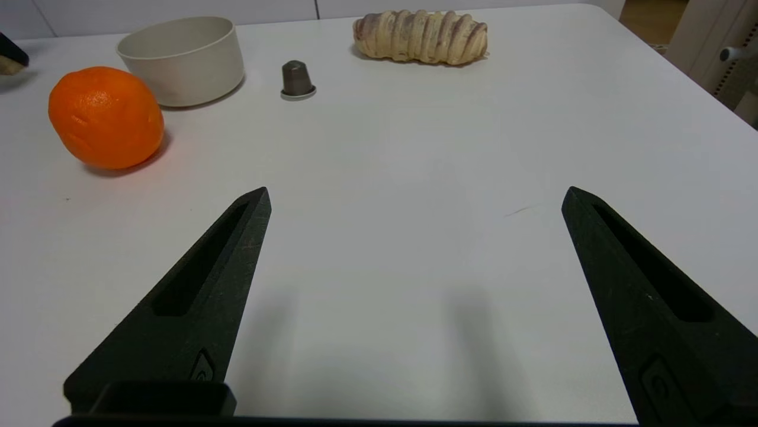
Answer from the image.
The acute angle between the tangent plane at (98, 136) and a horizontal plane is 79°.
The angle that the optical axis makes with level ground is 44°.
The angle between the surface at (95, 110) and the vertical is 35°.
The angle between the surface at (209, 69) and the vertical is 16°.
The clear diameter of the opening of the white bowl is 10.6 centimeters.
